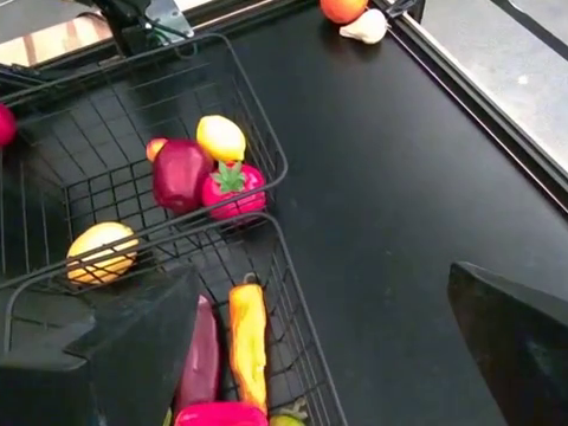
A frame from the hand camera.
Say how far point (352, 283) is from point (508, 399).
Options: 177 mm | 656 mm | 92 mm | 341 mm
341 mm
distance from camera to point (321, 31)?
Options: 371 mm | 629 mm
629 mm
does point (207, 391) exceed 200 mm in distance from the camera
Options: Yes | No
Yes
Who is nearer to the camera, point (508, 399) or point (410, 188)?
Options: point (508, 399) | point (410, 188)
point (508, 399)
Which one's further back, point (352, 283) or point (528, 109)?
Options: point (528, 109) | point (352, 283)
point (528, 109)
